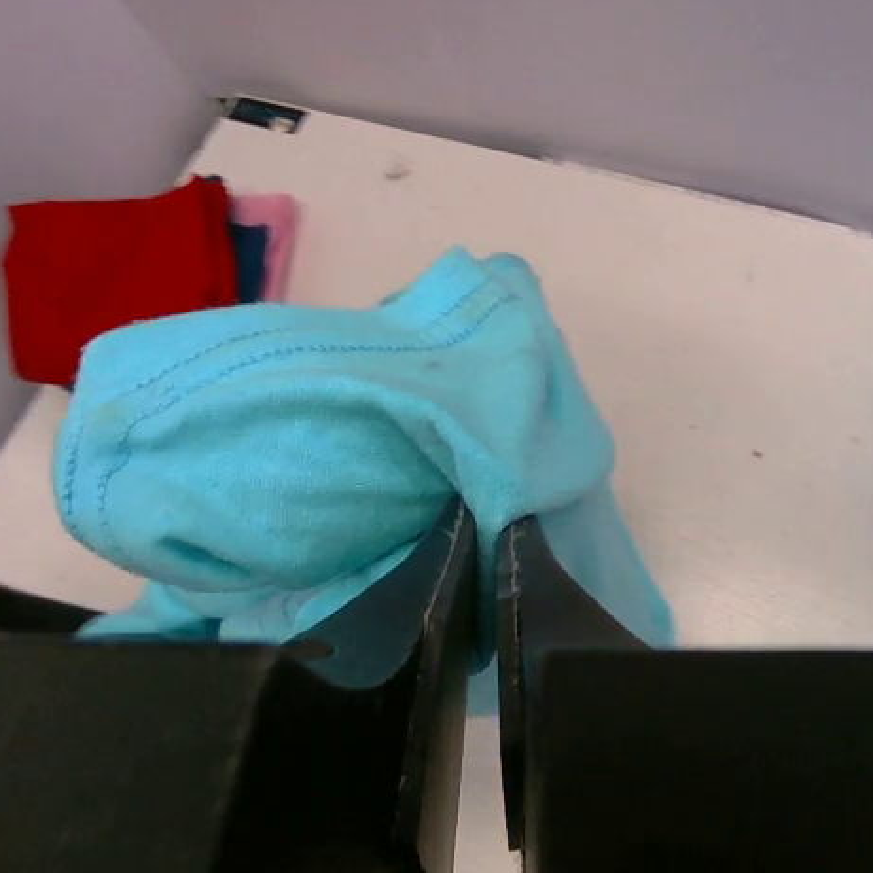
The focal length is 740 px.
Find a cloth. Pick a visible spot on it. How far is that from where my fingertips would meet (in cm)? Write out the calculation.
Where the fingertips would meet: pixel (491, 512), depth ~ 14.9 cm
Cloth: pixel (91, 267), depth ~ 66.7 cm
Ahead = object depth - fingertip depth = 66.7 - 14.9 = 51.8 cm
Right of the fingertips ~ -38.5 cm
Down from the fingertips ~ -16.4 cm
Total distance = sqrt(ahead**2 + right**2 + down**2) = sqrt(51.8**2 + (-38.5)**2 + (-16.4)**2) = 66.6 cm
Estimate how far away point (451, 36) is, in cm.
64.0
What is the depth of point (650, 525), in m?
0.58
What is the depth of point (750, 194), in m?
0.66
